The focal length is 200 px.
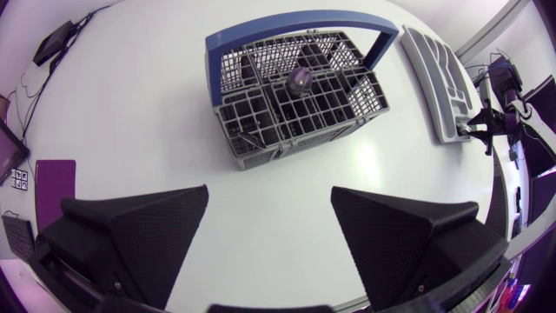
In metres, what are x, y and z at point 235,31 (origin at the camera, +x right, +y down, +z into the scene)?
(-0.025, -0.081, 0.127)

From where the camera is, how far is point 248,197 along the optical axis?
299mm

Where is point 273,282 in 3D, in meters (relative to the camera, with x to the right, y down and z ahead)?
(0.006, 0.229, 0.263)

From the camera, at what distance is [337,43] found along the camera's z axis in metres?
0.258

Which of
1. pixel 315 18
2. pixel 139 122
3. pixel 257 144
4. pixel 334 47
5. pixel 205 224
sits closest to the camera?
pixel 315 18

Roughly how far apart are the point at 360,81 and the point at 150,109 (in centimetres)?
35.9

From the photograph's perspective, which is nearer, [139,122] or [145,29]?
[139,122]

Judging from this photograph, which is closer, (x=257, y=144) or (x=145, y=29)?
(x=257, y=144)

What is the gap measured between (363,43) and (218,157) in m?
0.442

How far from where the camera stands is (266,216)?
0.293 metres

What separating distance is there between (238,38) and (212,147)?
0.218 m

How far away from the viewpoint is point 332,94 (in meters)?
0.227

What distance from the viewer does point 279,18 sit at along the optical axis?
0.129 m

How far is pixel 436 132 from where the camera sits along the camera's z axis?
0.368 meters

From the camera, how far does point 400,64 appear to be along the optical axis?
422mm

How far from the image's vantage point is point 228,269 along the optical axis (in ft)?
0.862

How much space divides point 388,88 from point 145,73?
546 millimetres

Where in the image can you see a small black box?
(57, 36)
